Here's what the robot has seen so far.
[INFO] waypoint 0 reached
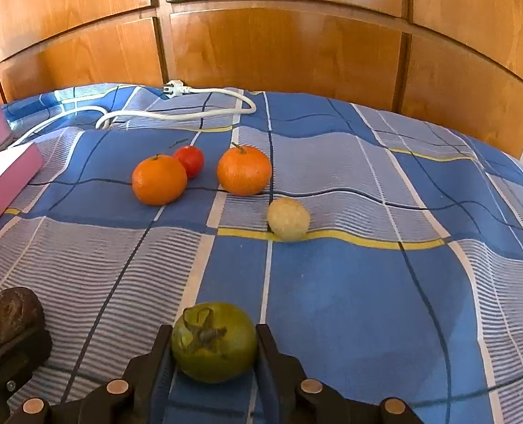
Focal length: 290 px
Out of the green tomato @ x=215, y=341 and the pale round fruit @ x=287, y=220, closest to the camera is the green tomato.
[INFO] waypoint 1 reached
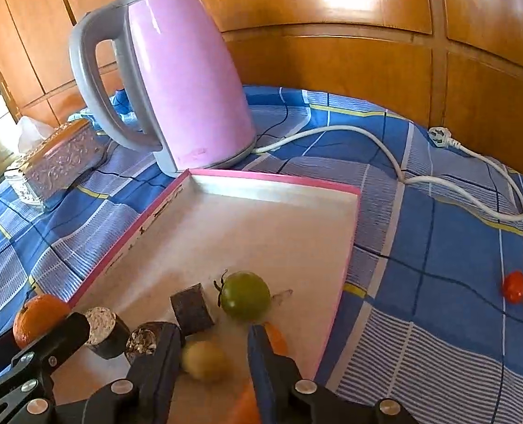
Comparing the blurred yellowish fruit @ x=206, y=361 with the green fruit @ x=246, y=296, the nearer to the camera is the blurred yellowish fruit.
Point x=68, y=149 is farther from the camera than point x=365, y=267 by 17.6 cm.
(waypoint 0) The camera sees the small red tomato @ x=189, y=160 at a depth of 21.9 cm.
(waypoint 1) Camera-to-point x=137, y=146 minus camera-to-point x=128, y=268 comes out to 6.1 cm.
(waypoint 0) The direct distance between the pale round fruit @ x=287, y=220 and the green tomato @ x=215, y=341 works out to 9.3 cm.
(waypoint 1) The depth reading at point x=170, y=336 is 9.8 cm.
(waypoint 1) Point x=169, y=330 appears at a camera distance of 10.2 cm.
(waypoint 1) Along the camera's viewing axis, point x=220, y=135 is 32.7 cm out.
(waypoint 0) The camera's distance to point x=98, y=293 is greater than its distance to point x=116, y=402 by 7.4 cm.
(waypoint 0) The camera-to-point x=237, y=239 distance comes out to 17.4 cm.
